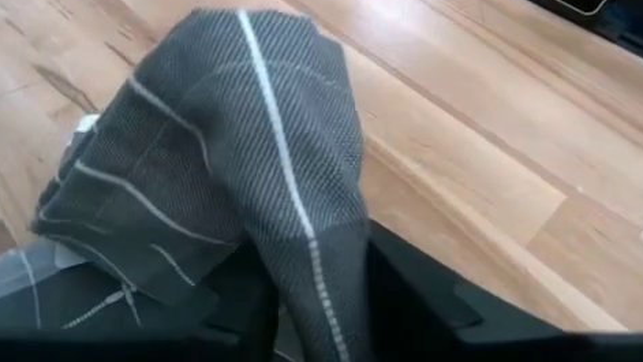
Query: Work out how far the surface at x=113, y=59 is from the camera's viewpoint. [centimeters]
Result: 26.5 cm
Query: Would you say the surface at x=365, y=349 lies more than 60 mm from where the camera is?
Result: Yes
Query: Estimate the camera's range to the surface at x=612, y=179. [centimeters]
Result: 24.2 cm
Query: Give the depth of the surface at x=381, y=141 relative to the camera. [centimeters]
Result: 24.3 cm
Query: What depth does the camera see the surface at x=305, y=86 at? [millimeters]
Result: 89 mm
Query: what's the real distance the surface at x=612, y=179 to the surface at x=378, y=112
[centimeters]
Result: 12.5 cm
